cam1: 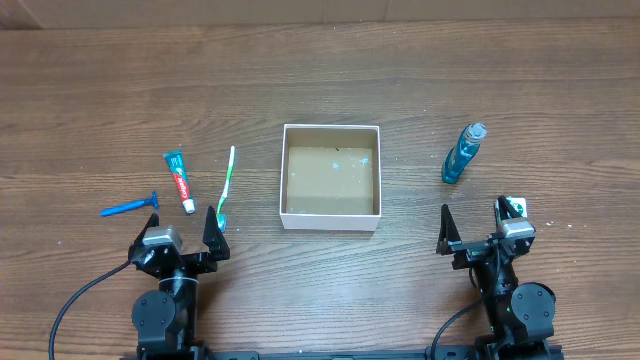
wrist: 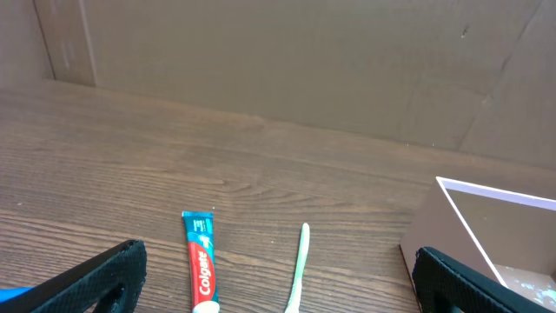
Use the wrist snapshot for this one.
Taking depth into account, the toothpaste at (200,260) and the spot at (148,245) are 6.8 cm apart.
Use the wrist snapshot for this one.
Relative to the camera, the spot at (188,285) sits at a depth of 25.7 cm.
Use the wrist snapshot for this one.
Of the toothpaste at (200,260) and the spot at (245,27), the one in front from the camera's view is the toothpaste at (200,260).
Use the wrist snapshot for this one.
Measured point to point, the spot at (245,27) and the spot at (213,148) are 23.8 cm apart.
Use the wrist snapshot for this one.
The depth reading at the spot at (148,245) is 28.7 cm.
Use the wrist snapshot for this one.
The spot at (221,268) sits 27.9 cm from the camera.
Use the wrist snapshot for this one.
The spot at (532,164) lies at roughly 62.5 cm from the camera.
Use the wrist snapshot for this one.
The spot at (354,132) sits 61.8 cm from the camera.
